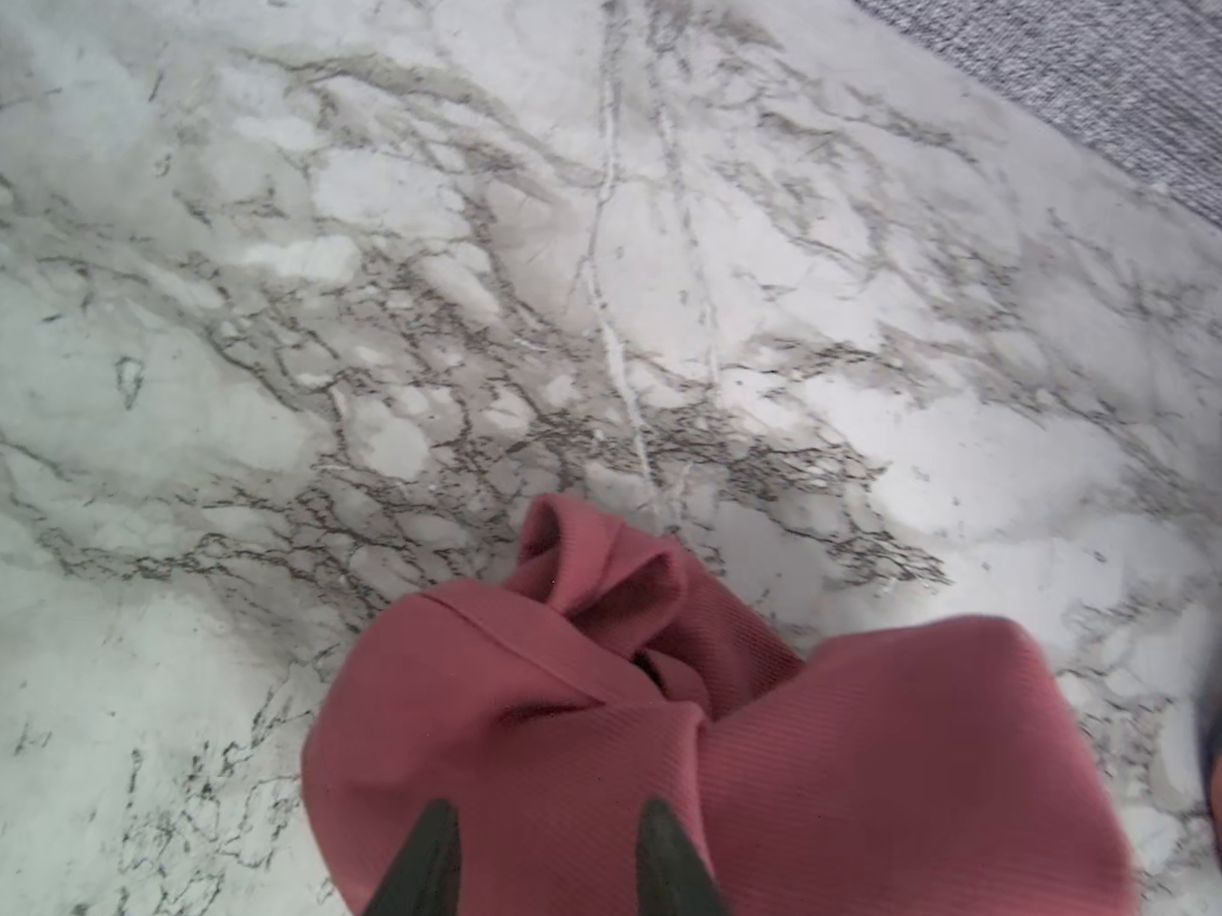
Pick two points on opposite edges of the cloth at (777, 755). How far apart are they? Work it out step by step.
Physical span ≈ 16.6 cm
Edges: (303, 755), (1089, 755)
Span in the image = 1089 − 303 = 786 px
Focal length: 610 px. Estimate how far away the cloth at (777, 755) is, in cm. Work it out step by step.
Distance from the camera = focal length × physical span ÷ span in the image = 610 × 16.6 ÷ 786 = 12.9 cm
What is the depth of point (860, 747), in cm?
12.7
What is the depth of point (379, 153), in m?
0.238
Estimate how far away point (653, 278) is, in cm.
26.7
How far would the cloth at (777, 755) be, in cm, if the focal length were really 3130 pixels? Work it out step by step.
Distance from the camera = focal length × physical span ÷ span in the image = 3130 × 16.6 ÷ 786 = 66.1 cm
